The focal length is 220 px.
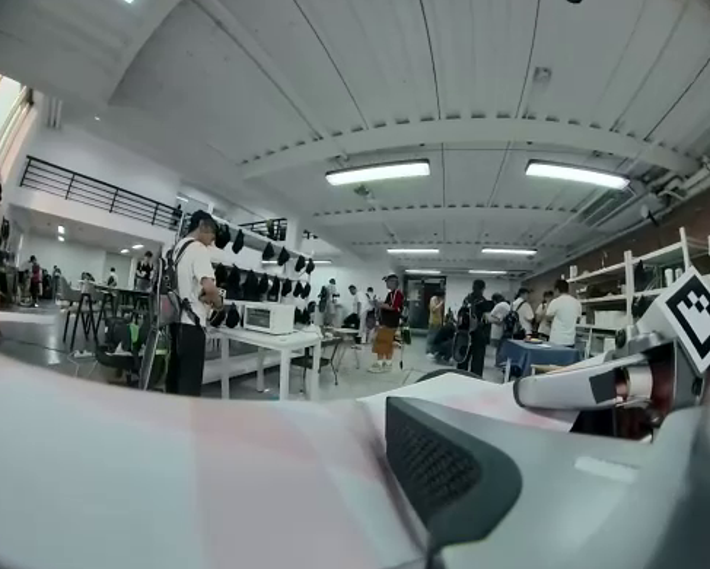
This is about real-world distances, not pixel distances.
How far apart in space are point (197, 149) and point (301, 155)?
53.14 inches

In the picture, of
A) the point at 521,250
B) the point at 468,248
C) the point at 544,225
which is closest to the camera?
the point at 544,225

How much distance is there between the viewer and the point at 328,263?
5.746 meters

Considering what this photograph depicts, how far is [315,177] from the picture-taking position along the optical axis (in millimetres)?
3026

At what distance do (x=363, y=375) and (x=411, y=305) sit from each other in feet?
8.090

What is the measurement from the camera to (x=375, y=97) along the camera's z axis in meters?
1.618

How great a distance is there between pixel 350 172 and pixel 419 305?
11.913ft

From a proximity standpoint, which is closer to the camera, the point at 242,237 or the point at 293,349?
the point at 293,349

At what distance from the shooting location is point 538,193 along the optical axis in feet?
8.209

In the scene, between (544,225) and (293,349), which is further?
(544,225)

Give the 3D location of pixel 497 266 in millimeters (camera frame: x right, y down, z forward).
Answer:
(3369, -463, 4625)

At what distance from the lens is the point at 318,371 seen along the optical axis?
2.047 m

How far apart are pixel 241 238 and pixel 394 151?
2029mm

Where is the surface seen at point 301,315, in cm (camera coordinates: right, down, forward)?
(-87.5, 50.3, 348.5)

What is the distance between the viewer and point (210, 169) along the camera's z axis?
7.953 ft

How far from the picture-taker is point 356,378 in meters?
3.047

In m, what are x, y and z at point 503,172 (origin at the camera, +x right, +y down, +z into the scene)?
(1.870, -1.450, 2.311)

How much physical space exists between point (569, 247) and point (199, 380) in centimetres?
680.8

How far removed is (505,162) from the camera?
211.6 cm

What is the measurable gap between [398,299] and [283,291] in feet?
6.038

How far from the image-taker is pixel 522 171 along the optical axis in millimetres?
2179

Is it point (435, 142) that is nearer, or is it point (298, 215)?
point (435, 142)

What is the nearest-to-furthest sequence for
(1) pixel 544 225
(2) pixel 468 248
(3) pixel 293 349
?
(3) pixel 293 349, (1) pixel 544 225, (2) pixel 468 248
